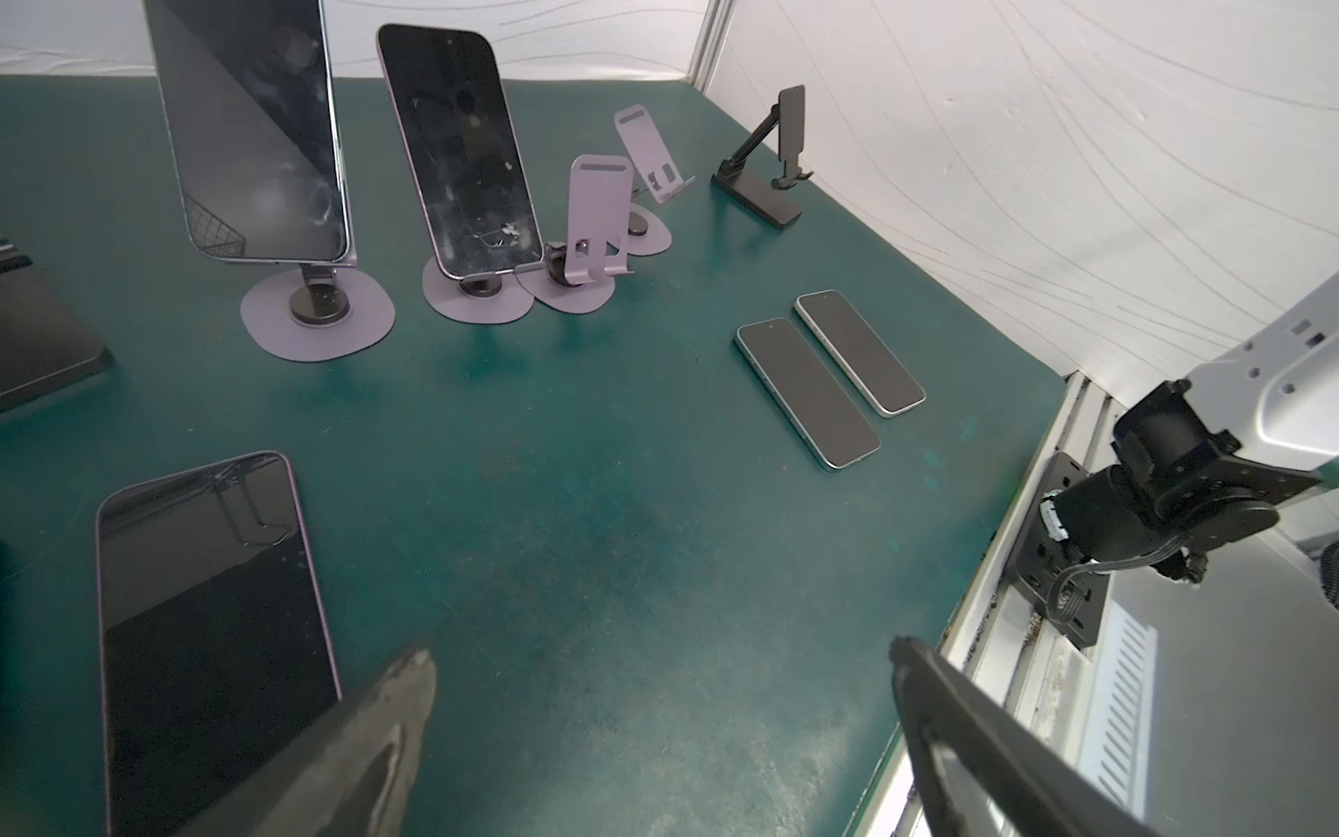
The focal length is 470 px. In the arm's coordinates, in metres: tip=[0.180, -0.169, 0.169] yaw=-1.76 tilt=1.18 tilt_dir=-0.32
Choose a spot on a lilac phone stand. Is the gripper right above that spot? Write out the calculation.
Lilac phone stand: pixel (593, 263)
Going straight down, the gripper lands at: (545, 757)
Gap right in the image: about -0.011 m (measured in the arm's xy plane; from this camera angle, the point appears right of the landing spot)
Gap up in the image: about 0.297 m
Image right, in the arm's axes = (cos(yaw), sin(yaw)) = (cos(-1.76), sin(-1.76)) = (-0.188, -0.982)
Image up, in the arm's axes = (-sin(yaw), cos(yaw)) = (0.982, -0.188)
Move = gap right * image right + gap up * image up = -0.011 * (-0.188, -0.982) + 0.297 * (0.982, -0.188) = (0.294, -0.045) m
New position = tip + move = (0.180, -0.169) + (0.294, -0.045) = (0.474, -0.214) m
Distance to move = sqrt(0.294^2 + (-0.045)^2) = 0.297 m
Lined up (within 0.02 m)? 0.297 >= 0.02, so no
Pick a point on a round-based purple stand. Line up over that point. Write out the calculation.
Round-based purple stand: pixel (495, 309)
Going straight down, the gripper lands at: (545, 757)
Gap right in the image: about -0.078 m
Gap up in the image: about 0.267 m
Image right, in the arm's axes = (cos(yaw), sin(yaw)) = (cos(-1.76), sin(-1.76)) = (-0.188, -0.982)
Image up, in the arm's axes = (-sin(yaw), cos(yaw)) = (0.982, -0.188)
Move = gap right * image right + gap up * image up = -0.078 * (-0.188, -0.982) + 0.267 * (0.982, -0.188) = (0.277, 0.026) m
New position = tip + move = (0.180, -0.169) + (0.277, 0.026) = (0.457, -0.143) m
Distance to move = sqrt(0.277^2 + 0.026^2) = 0.278 m
Lined up already (within 0.02 m)? 0.278 >= 0.02, so no
